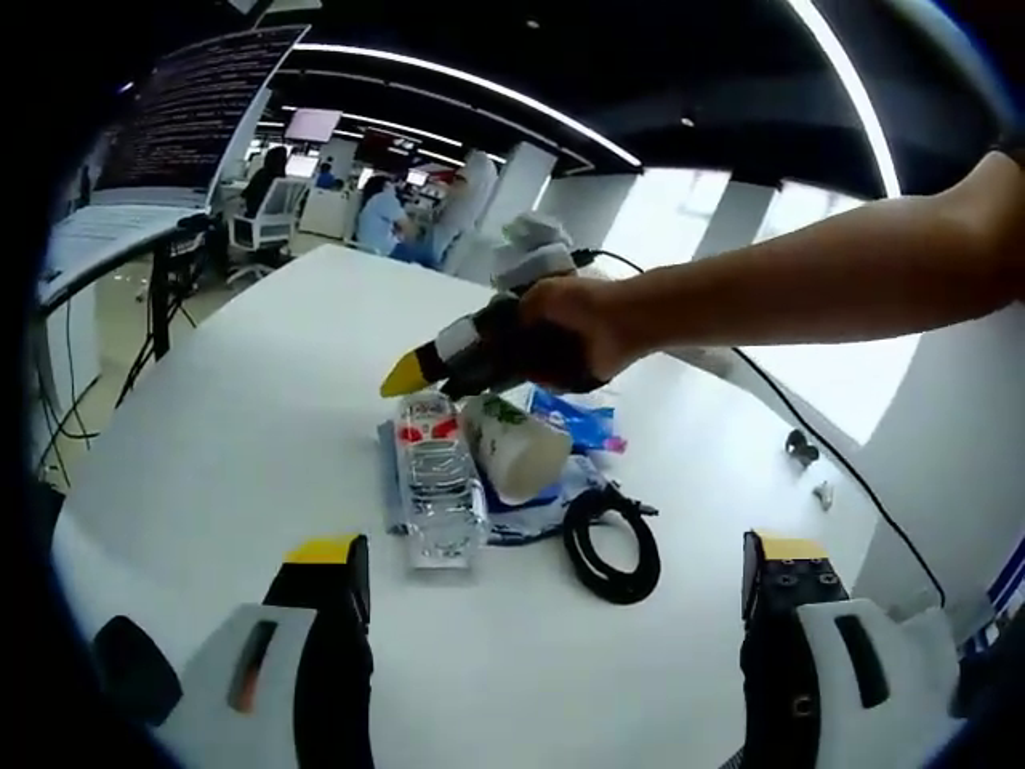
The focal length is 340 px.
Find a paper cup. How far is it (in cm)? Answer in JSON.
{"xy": [521, 452], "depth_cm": 23.9}
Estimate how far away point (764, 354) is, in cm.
233.9
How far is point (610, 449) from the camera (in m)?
0.392
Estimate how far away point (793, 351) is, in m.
2.109
